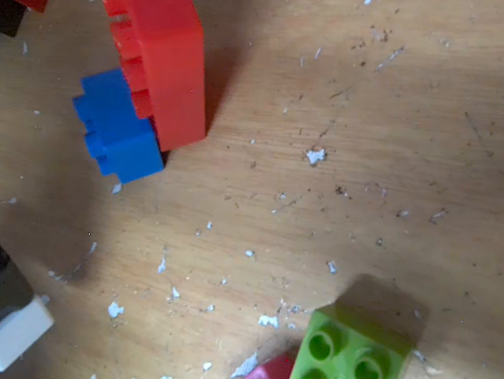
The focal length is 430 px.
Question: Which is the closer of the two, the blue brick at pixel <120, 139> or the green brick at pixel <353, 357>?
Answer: green brick

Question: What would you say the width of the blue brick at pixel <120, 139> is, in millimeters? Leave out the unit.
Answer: 23

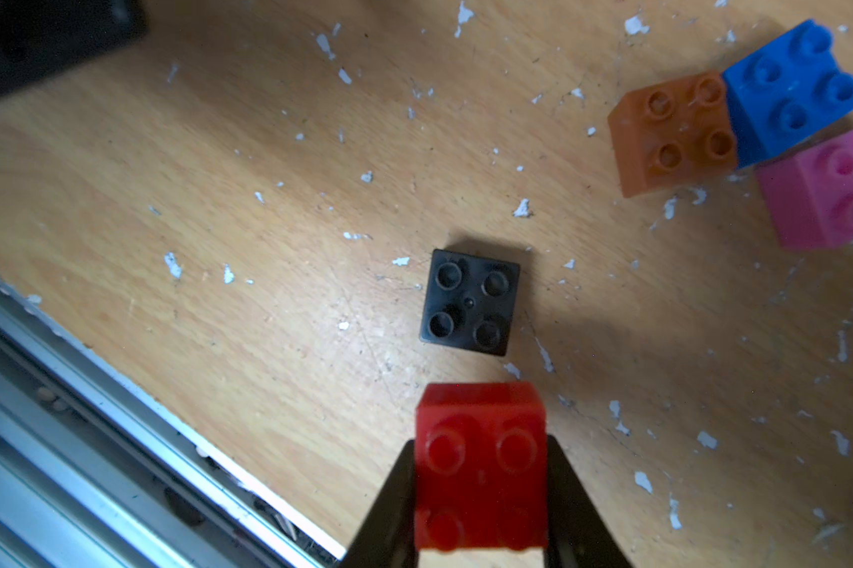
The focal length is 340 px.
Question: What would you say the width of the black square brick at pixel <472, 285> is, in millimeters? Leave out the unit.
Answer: 31

